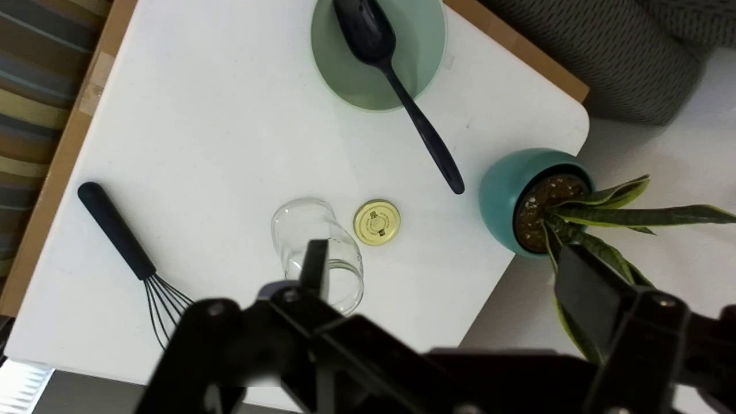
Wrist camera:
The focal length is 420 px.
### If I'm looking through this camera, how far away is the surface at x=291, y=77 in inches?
19.0 inches

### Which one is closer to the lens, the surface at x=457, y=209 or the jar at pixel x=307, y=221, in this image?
the jar at pixel x=307, y=221

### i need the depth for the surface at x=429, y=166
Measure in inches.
22.6 inches

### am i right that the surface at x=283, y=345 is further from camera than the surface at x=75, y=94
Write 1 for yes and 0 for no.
0

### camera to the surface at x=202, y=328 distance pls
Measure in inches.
3.9 inches

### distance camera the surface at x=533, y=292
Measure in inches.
31.6 inches

